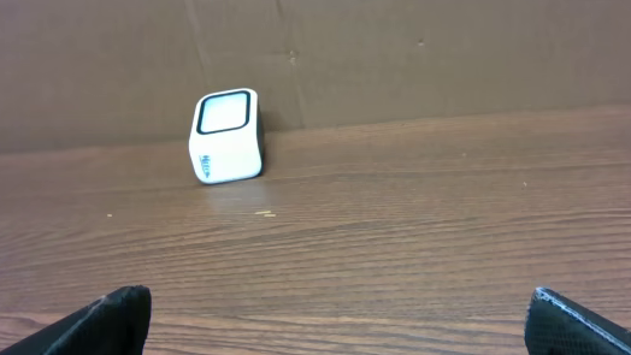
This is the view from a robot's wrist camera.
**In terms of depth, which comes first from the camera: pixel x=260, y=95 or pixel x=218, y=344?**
Pixel x=218, y=344.

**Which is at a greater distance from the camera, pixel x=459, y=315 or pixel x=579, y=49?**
Pixel x=579, y=49.

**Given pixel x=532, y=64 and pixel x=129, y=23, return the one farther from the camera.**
Pixel x=129, y=23.

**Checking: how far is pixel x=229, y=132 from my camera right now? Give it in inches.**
About 20.1 inches.

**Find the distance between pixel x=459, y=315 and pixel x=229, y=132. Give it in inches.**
About 13.8 inches.

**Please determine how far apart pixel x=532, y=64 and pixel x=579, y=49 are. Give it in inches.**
About 2.4 inches.

